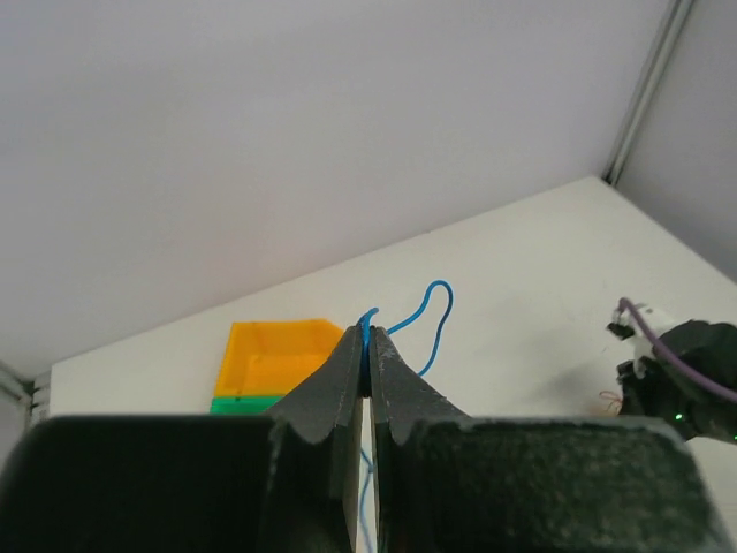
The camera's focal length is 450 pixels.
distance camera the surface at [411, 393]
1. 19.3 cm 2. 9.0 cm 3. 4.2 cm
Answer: 2
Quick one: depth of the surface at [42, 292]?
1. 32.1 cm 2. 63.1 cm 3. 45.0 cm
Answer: 2
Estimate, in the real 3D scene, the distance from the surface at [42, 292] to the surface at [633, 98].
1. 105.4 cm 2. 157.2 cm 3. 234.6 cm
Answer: 1
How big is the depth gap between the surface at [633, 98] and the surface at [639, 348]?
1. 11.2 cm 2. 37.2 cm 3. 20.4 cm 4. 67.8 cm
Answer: 2
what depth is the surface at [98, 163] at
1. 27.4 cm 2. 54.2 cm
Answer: 2
